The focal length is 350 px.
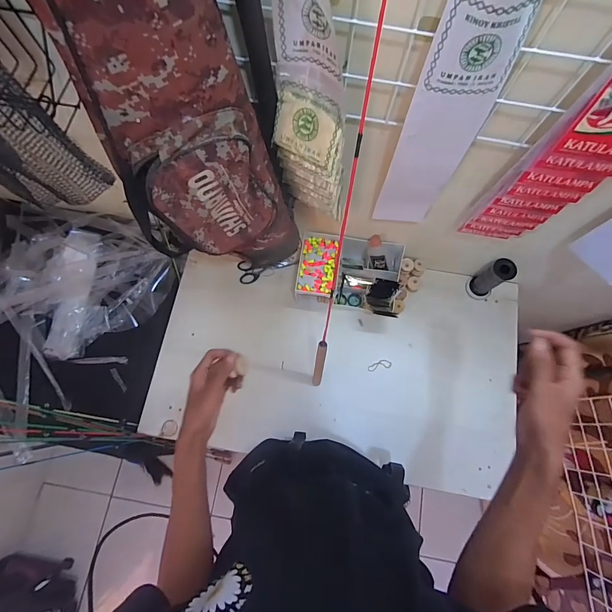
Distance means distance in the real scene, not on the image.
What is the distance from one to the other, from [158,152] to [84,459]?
1611mm

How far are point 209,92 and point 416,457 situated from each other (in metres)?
0.739

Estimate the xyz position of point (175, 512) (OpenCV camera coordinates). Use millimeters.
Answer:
(-179, 283, 472)

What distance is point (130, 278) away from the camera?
0.823m

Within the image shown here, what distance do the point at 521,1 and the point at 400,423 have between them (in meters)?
0.694

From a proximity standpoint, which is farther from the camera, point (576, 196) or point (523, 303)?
point (523, 303)

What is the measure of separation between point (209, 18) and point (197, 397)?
455 millimetres

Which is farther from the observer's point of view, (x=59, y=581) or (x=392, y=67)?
(x=59, y=581)

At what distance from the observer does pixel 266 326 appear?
0.810 meters

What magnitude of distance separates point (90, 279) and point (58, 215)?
21.1cm

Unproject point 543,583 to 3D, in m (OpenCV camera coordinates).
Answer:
(0.727, 0.850, 1.058)

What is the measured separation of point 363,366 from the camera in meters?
0.797

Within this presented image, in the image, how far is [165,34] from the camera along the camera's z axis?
0.974ft

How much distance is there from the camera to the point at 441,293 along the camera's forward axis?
0.837m

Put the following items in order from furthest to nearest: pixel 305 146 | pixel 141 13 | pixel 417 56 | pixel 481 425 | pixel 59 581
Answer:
pixel 59 581 → pixel 481 425 → pixel 305 146 → pixel 417 56 → pixel 141 13

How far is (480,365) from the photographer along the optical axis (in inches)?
32.30

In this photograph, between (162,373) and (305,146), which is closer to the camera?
(305,146)

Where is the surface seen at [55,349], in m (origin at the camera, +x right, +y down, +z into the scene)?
(-0.538, 0.093, 0.743)

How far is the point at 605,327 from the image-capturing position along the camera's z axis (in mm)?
969

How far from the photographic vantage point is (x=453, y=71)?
1.160 feet

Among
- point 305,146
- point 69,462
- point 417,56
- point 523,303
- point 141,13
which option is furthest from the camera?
point 69,462

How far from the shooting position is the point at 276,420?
2.530 ft

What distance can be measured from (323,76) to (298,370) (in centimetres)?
57.3
